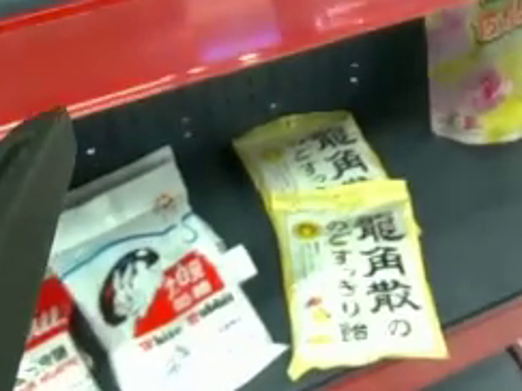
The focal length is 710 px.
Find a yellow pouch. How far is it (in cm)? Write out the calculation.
Location: (357, 295)
Endpoints: (287, 286), (421, 267)
Size in the image = √((421 - 287)² + (286 - 267)²) = 135 px
True size ≈ 12.0 cm
Depth = focal length × true size / size in the image = 710 × 12.0 / 135 = 63.1 cm
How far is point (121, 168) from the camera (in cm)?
70.1
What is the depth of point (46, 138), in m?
0.12
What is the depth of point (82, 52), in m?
0.26
